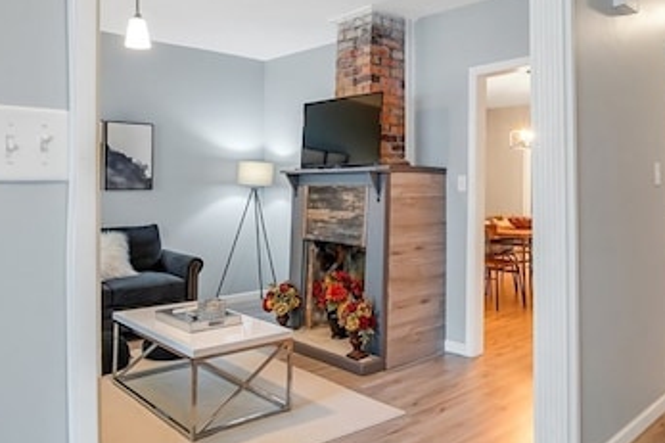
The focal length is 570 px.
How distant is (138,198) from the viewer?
549 cm

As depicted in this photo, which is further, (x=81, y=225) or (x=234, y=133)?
(x=234, y=133)

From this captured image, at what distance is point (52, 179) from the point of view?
37.9 inches

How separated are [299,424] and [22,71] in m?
2.36

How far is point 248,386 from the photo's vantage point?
3.21 meters

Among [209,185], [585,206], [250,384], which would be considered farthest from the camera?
[209,185]

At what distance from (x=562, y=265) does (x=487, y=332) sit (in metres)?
2.66

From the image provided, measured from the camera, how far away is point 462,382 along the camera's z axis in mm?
3474

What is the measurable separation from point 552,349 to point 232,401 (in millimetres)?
1851

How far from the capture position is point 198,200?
5838 mm

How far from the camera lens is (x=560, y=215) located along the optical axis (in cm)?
211

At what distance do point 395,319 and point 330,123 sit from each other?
62.0 inches

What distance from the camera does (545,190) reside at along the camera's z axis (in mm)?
2149

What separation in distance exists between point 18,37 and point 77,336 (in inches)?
18.7

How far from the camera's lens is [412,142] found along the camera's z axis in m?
4.39

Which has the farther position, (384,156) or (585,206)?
(384,156)

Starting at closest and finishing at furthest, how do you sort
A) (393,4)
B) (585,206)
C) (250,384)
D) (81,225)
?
(81,225) → (585,206) → (250,384) → (393,4)

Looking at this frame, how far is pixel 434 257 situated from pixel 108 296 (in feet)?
7.51

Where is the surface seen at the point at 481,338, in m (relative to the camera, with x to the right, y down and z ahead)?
(1.10, 0.86, 4.10)

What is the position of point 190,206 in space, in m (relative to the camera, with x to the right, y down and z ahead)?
(-1.35, -0.15, 5.79)

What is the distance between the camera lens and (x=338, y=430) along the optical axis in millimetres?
2826

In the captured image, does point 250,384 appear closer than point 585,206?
No

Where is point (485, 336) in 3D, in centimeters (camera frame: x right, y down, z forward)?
(124, 92, 450)
